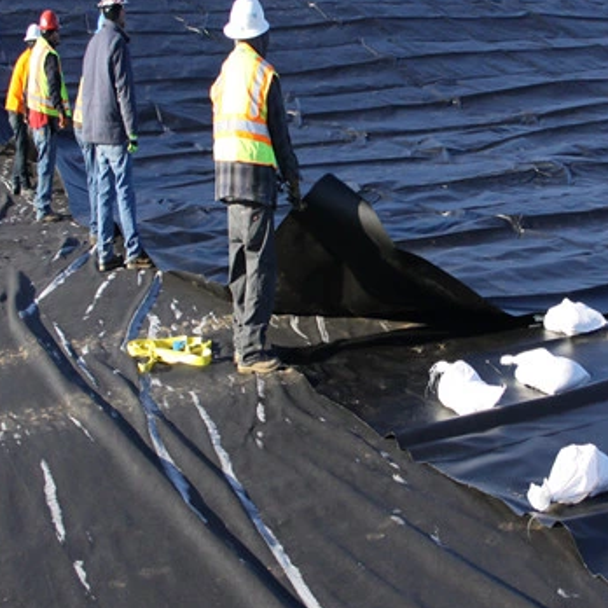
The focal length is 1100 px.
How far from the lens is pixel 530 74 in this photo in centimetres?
1054

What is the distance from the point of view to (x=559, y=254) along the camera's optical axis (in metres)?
5.81

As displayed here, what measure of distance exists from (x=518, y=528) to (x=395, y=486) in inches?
17.6

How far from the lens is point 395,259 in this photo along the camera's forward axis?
4.43 metres

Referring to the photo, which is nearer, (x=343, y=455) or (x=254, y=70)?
(x=343, y=455)

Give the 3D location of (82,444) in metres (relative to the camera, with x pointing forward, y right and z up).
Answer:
(3.82, -0.73, -0.46)

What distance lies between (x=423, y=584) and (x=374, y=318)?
205 cm

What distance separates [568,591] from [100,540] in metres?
1.29

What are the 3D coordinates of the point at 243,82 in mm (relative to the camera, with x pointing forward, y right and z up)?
(4316, -237, 872)

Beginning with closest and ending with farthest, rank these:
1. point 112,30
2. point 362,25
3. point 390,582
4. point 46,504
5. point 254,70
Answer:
point 390,582 < point 46,504 < point 254,70 < point 112,30 < point 362,25

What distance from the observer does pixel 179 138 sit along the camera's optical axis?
8.74m

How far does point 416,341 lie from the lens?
4662 millimetres

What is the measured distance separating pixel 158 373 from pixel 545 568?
2.03 metres

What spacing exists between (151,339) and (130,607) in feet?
6.56

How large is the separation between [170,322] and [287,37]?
6282mm

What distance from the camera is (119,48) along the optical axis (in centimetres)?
589

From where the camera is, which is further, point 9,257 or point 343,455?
point 9,257

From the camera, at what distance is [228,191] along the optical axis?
4.34 m

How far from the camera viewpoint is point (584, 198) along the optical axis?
6.94 meters

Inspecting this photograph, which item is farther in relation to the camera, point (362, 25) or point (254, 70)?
point (362, 25)

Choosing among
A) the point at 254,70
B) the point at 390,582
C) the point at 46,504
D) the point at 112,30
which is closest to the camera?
the point at 390,582

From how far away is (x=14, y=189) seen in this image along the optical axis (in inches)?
327

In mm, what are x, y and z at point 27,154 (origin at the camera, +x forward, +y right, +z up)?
(8245, -2017, 1107)
